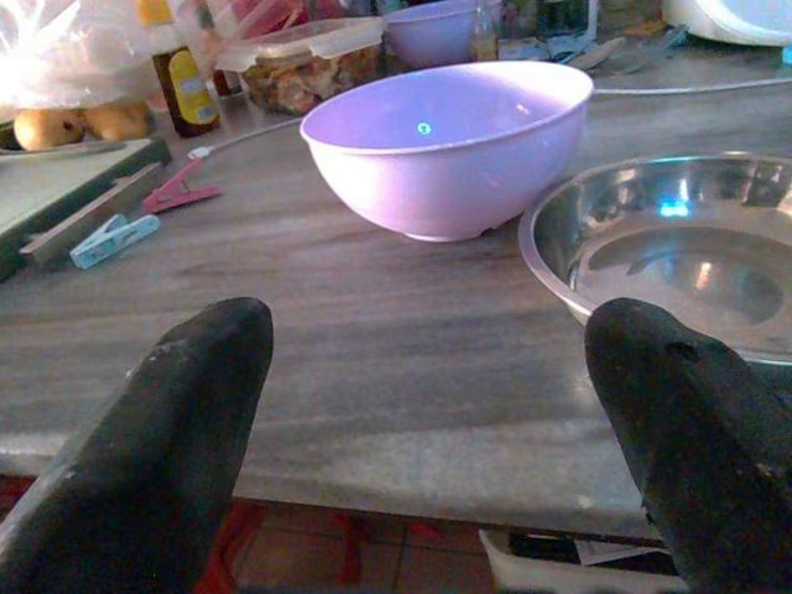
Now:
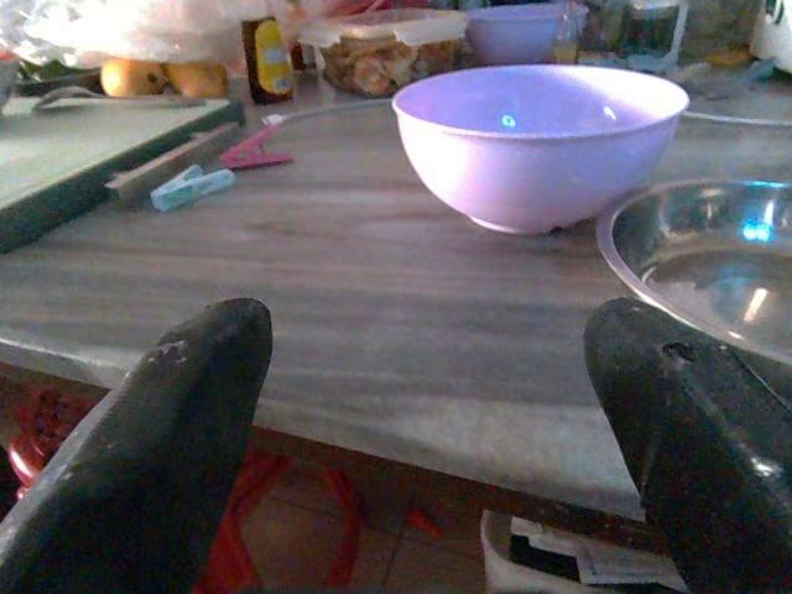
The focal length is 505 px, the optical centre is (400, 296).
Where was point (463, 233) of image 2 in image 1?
[394, 248]
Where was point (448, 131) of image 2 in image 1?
[353, 153]
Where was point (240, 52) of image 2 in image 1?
[158, 87]
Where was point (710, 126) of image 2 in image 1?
[632, 101]
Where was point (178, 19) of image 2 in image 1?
[85, 61]
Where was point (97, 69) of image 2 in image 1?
[9, 124]
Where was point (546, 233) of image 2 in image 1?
[477, 237]
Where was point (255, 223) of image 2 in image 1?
[182, 268]
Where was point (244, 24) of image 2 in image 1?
[155, 58]
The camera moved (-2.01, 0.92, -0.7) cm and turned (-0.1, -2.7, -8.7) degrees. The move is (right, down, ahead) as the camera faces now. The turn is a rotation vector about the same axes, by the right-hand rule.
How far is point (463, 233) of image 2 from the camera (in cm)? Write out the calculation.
Same point in image 1: (394, 248)
Lens distortion: small
With the camera's turn undone = (394, 248) rotated by (0.1, 2.7, 8.7) degrees = (425, 249)
Parallax in x = 425 − 463 = -38 px
Pixels from centre = 425 − 400 = 25 px
Depth = (focal length × move right − pixels from centre × move ahead) / parallax = (505 × (-2.01) − 25 × (-0.7)) / (-38) = (-1015.05 − (-17.5)) / (-38) = -997.55 / (-38) = 26.3 cm
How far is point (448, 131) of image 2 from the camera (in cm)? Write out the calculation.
Same point in image 1: (353, 153)
Lens distortion: small
With the camera's turn undone = (353, 153) rotated by (0.1, 2.7, 8.7) degrees = (399, 149)
Parallax in x = 399 − 448 = -49 px
Pixels from centre = 399 − 400 = -1 px
Depth = (focal length × move right − pixels from centre × move ahead) / parallax = (505 × (-2.01) − (-1) × (-0.7)) / (-49) = (-1015.05 − 0.7) / (-49) = -1015.75 / (-49) = 20.7 cm
